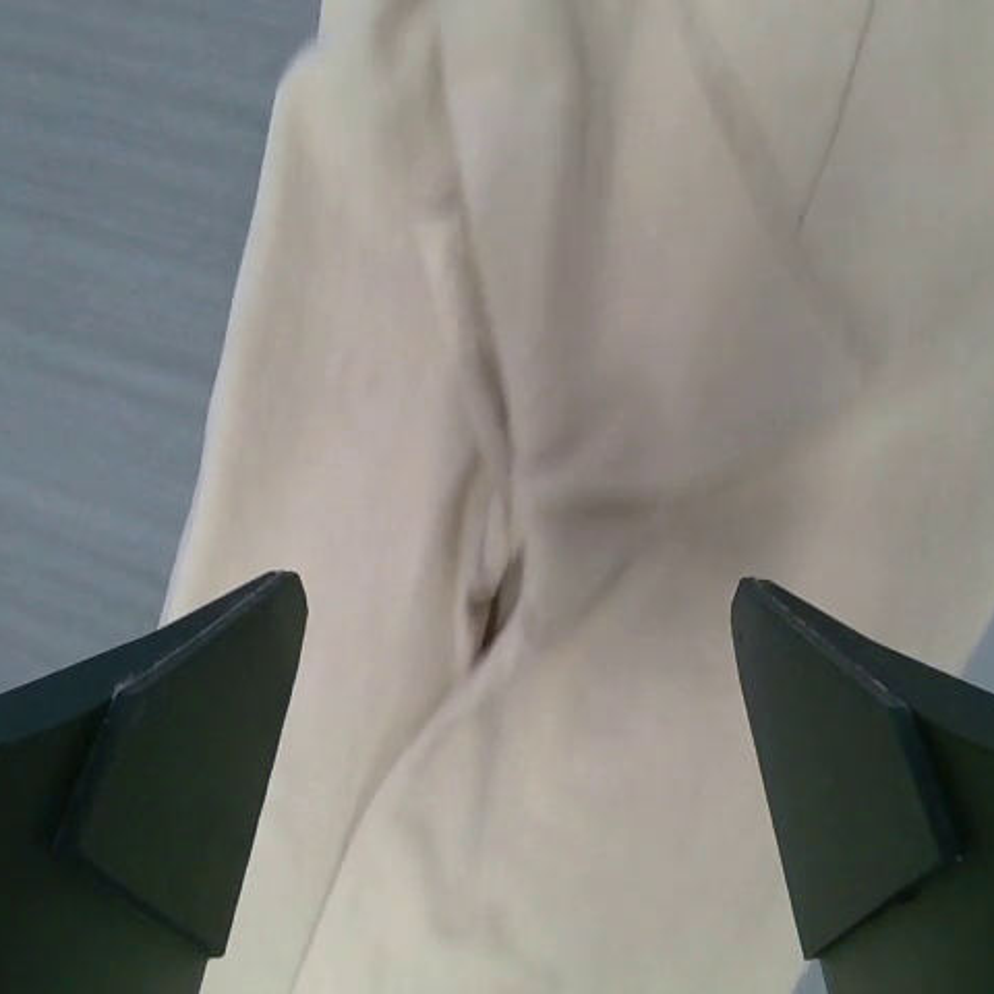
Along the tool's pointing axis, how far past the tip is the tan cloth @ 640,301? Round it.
3 inches from the fingertips.
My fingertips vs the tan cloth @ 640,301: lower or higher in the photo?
The fingertips are lower in the photo.
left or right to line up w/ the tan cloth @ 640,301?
Right!
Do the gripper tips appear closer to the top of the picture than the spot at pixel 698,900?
Yes.
